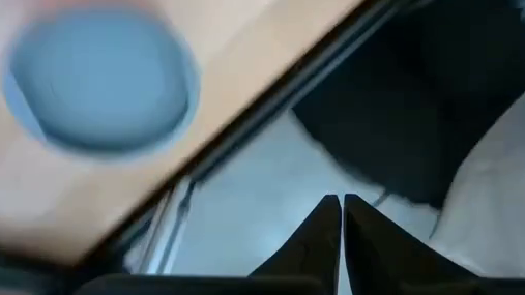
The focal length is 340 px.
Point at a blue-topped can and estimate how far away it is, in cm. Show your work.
Location: (104, 77)
Endpoints: (85, 4), (113, 155)
Apparent size = sqrt((113 - 85)**2 + (155 - 4)**2) = 154 px
Real size ~ 10.0 cm
Depth = focal length * real size / apparent size = 340 * 10.0 / 154 = 22.1 cm
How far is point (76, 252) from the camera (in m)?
0.270
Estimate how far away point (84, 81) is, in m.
0.201
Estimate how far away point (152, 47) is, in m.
0.209
